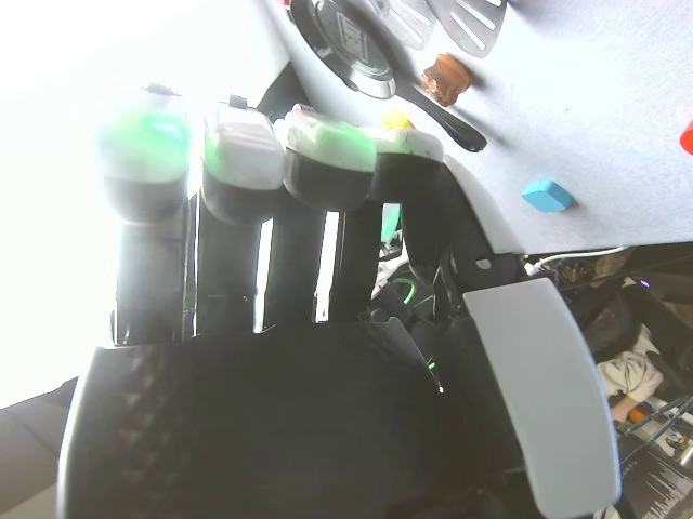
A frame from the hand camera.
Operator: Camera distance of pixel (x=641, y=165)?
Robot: 29.3 cm.
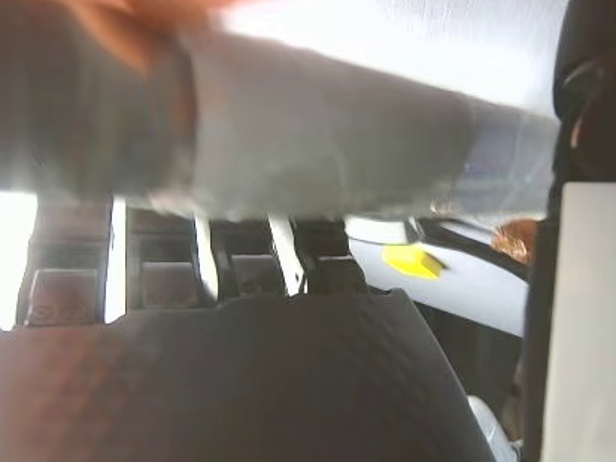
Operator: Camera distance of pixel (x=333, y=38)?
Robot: 21.5 cm.
